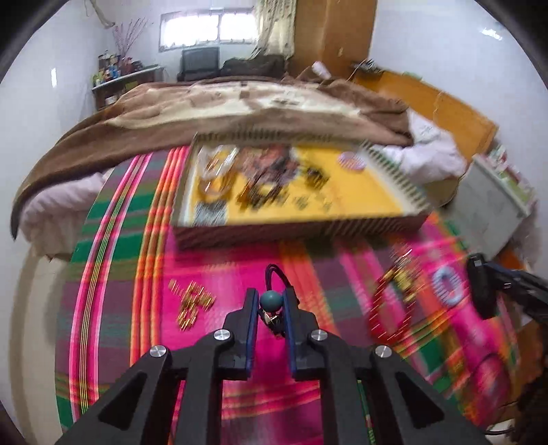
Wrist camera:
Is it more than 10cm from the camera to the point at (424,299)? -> yep
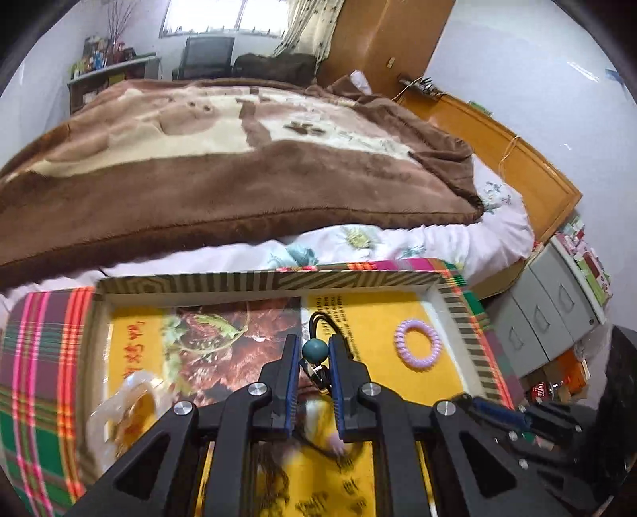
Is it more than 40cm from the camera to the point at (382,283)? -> nope
